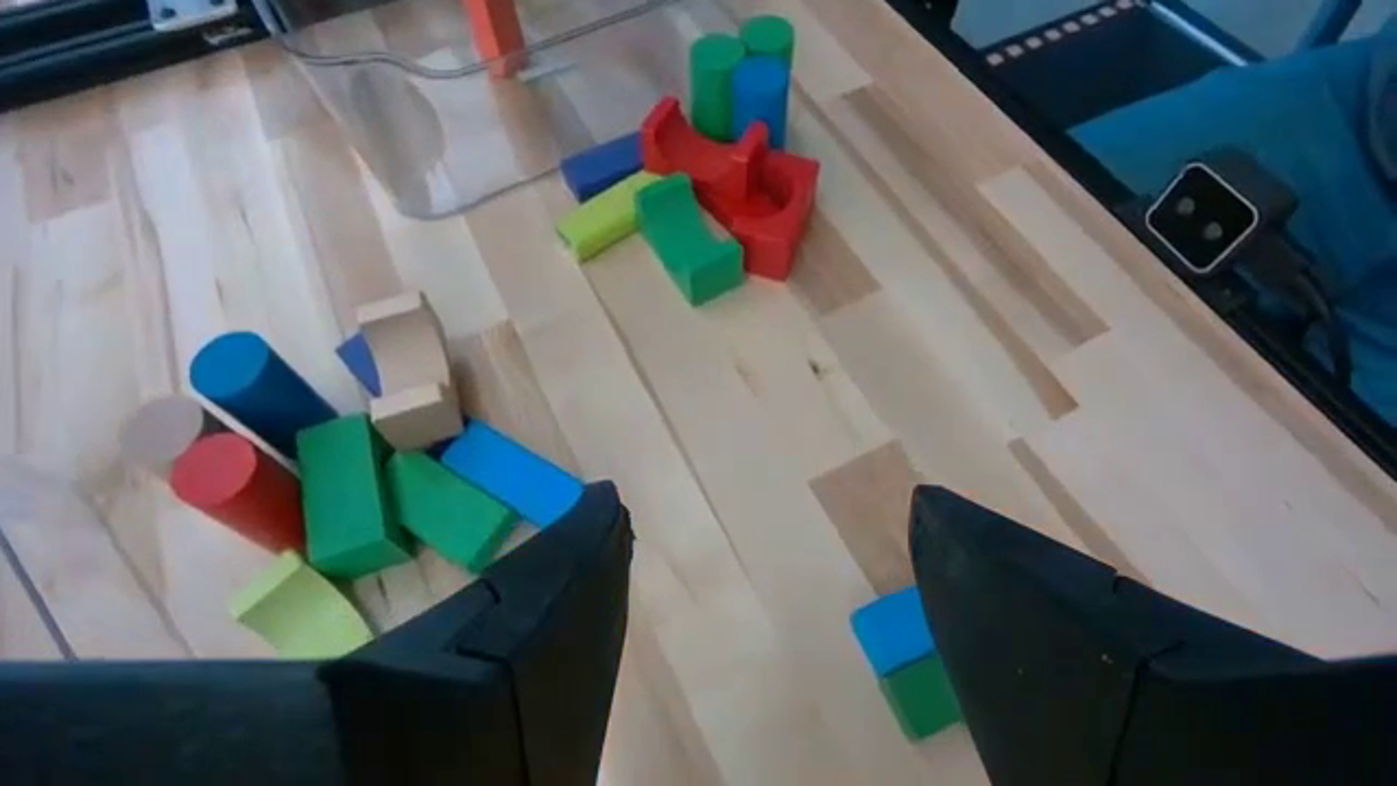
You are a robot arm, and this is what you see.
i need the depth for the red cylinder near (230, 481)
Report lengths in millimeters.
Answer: 254 millimeters
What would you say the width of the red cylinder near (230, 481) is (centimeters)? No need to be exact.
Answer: 3 centimeters
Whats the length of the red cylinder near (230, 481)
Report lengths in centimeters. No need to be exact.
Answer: 5 centimeters
